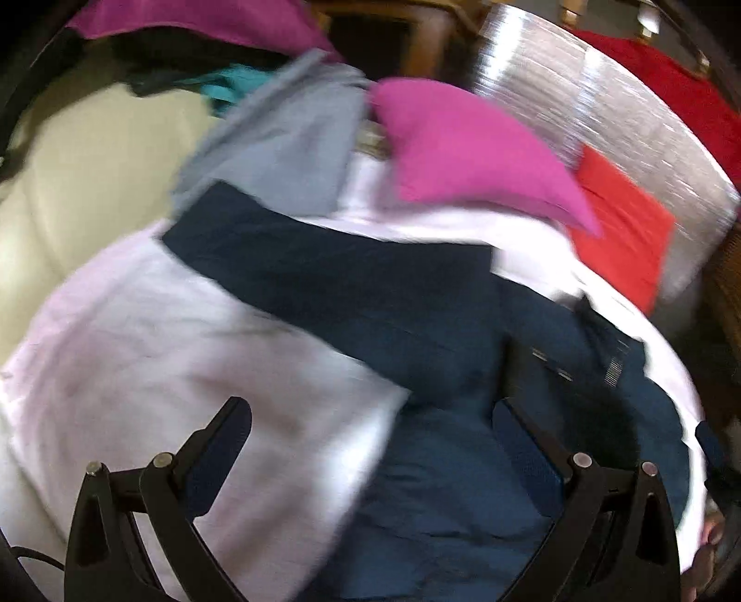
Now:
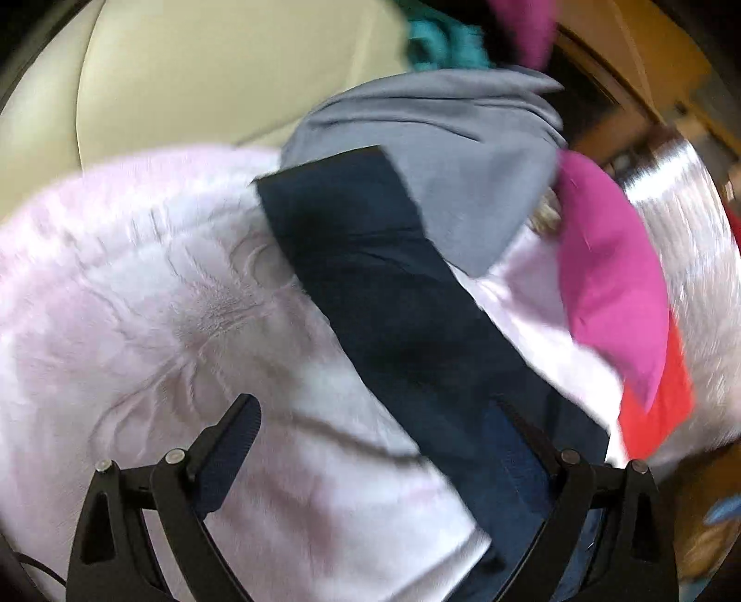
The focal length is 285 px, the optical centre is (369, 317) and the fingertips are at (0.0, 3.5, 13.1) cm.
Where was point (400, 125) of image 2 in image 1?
[226, 160]
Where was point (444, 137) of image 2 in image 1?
[257, 147]
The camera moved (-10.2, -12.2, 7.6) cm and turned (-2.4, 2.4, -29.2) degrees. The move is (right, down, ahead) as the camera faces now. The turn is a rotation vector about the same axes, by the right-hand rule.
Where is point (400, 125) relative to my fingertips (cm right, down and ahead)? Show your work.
In image 1: (226, 160)
Lens distortion: too large to triangulate
Estimated depth ≈ 20.7 cm
Right of the camera ≈ 2.7 cm
Down from the camera ≈ -16.7 cm
Offset = (right, down, depth) − fingertips = (2.7, -16.7, 20.7) − (0.0, 3.5, 13.1) = (2.7, -20.2, 7.6) cm
Is that point where the fingertips would close? no
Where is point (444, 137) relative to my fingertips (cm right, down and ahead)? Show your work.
In image 1: (257, 147)
Lens distortion: too large to triangulate
Estimated depth ≈ 22.0 cm
Right of the camera ≈ 7.0 cm
Down from the camera ≈ -16.7 cm
Offset = (right, down, depth) − fingertips = (7.0, -16.7, 22.0) − (0.0, 3.5, 13.1) = (7.0, -20.2, 8.9) cm
Is that point where the fingertips would close? no
